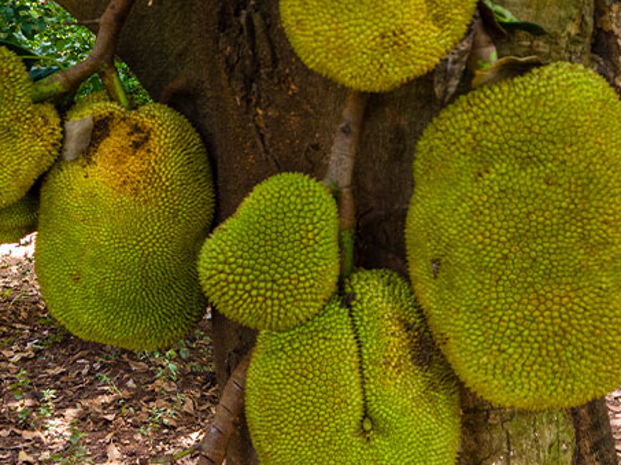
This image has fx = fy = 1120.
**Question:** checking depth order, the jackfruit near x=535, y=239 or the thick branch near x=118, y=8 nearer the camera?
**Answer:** The jackfruit.

